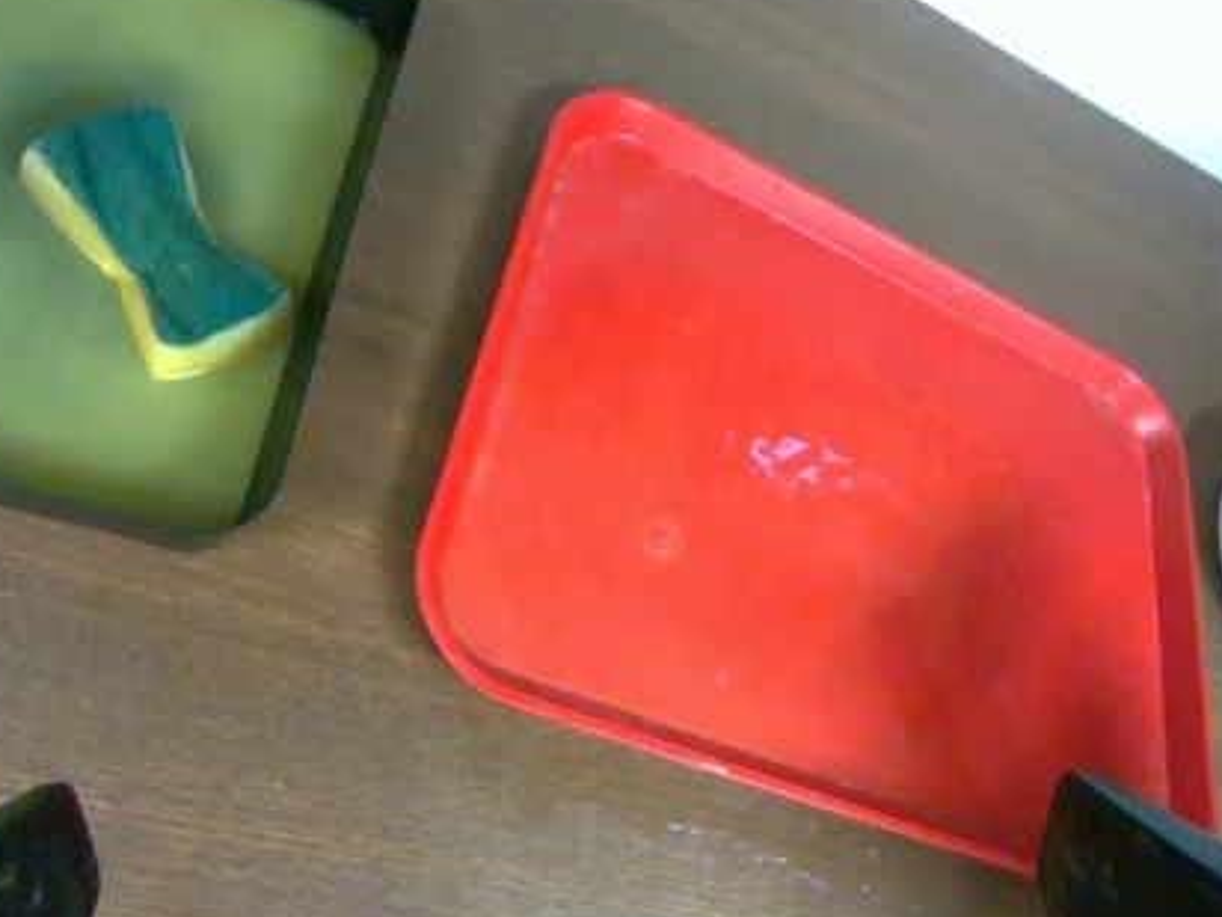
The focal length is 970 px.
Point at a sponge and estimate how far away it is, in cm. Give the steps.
Position in the image: (108, 179)
Edge pixels: (78, 122), (236, 356)
Apparent span = sqrt((236 - 78)**2 + (356 - 122)**2) = 282 px
True span ~ 9.5 cm
Distance = focal length * true span / apparent span = 970 * 9.5 / 282 = 32.7 cm
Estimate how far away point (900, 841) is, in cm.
40.2
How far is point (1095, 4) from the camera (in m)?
0.628
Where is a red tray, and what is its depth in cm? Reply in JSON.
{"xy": [805, 547], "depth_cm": 43.2}
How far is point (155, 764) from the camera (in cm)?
29.8
